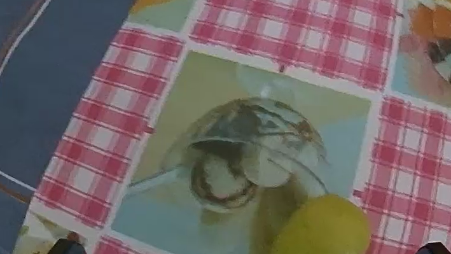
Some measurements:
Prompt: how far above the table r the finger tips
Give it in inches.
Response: 2.1 in.

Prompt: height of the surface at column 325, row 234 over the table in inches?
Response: 1.2 in.

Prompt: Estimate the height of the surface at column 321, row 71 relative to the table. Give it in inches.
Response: 0.0 in.

